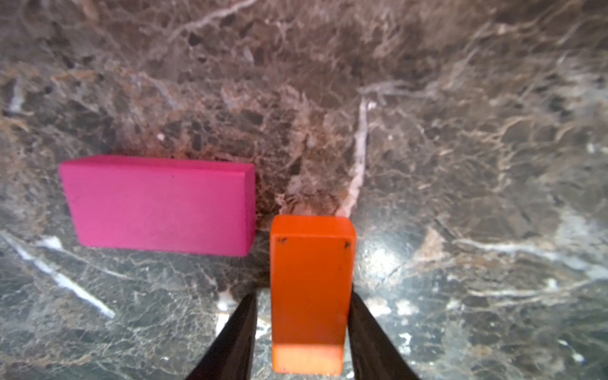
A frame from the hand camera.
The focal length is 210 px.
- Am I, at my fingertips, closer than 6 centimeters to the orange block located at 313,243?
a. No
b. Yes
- b
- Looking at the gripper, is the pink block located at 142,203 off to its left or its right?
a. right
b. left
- b
